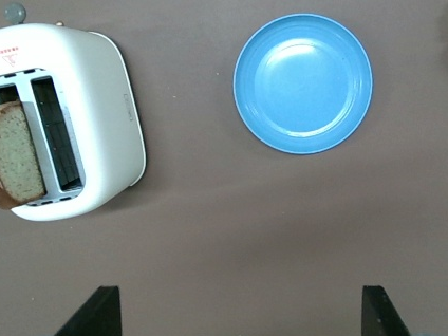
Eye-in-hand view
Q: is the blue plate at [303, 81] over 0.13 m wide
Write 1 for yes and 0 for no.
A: 1
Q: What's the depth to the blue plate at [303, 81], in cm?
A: 60.2
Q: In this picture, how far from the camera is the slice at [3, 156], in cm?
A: 40.8
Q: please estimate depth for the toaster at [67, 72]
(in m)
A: 0.447
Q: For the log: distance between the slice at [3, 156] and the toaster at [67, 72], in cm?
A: 10.9
